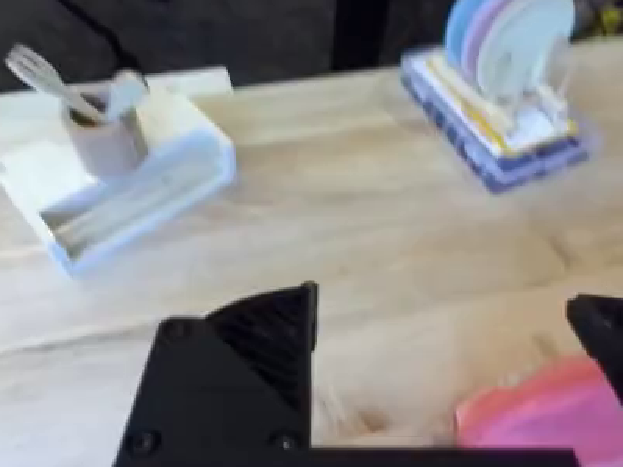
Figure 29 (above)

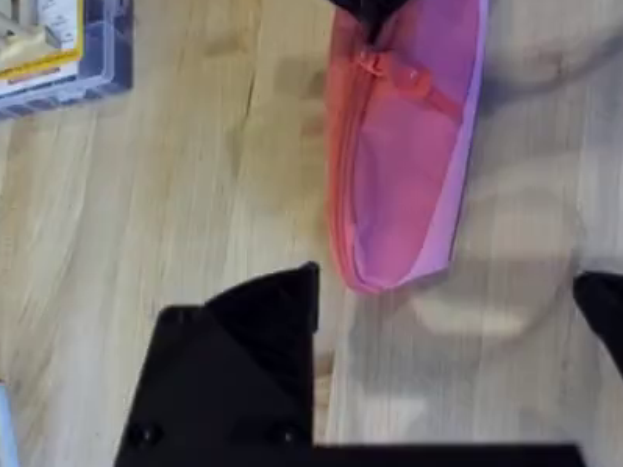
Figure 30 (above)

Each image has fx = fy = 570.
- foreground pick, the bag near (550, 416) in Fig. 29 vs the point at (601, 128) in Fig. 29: The bag near (550, 416) in Fig. 29
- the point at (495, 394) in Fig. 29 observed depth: 0.41 metres
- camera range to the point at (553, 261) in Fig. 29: 0.53 metres
